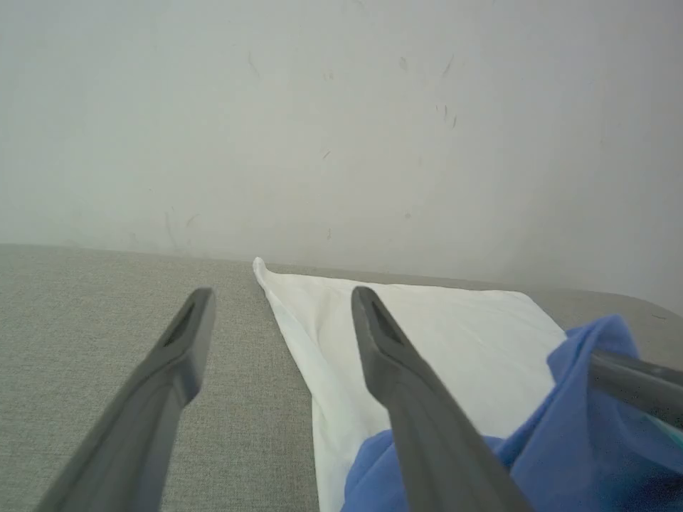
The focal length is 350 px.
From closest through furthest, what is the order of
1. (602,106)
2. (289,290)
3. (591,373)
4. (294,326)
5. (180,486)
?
(591,373), (180,486), (294,326), (289,290), (602,106)

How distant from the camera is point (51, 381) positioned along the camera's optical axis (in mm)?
218

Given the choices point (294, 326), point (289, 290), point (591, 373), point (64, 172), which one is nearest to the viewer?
point (591, 373)

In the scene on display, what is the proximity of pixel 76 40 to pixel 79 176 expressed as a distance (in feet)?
0.621

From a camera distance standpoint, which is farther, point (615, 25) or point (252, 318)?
point (615, 25)

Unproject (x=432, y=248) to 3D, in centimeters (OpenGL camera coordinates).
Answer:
(16.0, 1.3, -65.0)

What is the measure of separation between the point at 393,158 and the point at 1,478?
54.2 centimetres

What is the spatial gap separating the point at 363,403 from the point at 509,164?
490 millimetres

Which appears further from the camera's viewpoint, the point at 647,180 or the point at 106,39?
the point at 647,180

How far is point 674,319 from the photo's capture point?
487mm

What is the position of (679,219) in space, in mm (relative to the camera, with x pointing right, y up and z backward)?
(639, 70, -715)

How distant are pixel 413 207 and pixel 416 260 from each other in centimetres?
10.6

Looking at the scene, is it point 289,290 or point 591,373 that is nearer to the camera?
point 591,373

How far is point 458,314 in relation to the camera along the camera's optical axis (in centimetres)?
38.3

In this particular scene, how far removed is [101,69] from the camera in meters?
0.413

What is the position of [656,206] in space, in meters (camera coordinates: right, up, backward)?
(0.573, 0.091, -0.689)

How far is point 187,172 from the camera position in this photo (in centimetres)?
50.6

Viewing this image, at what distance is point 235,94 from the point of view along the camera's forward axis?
0.461m

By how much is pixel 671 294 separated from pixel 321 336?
2.914ft

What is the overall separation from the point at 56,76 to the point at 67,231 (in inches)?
9.51

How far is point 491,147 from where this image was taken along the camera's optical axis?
1.869 feet

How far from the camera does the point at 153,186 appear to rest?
1.665 feet

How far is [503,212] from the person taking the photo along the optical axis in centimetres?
63.7
